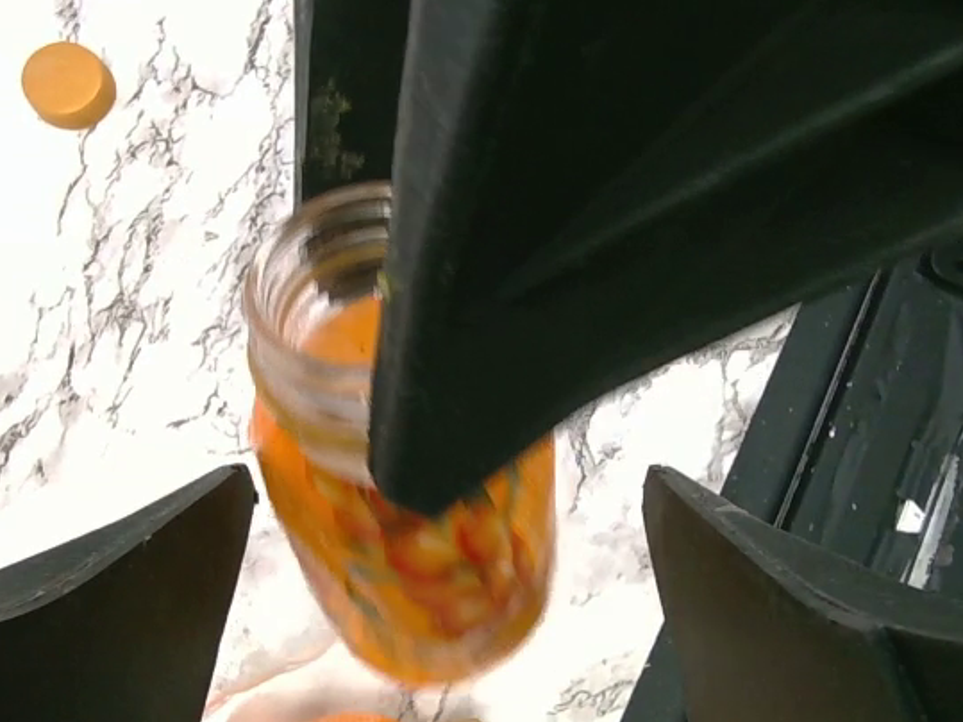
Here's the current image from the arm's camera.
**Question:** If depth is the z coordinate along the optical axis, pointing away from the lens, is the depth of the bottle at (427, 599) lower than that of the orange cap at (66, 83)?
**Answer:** Yes.

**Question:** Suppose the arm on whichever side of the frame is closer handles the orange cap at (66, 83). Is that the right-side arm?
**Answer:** No.

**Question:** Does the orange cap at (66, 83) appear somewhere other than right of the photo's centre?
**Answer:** Yes.

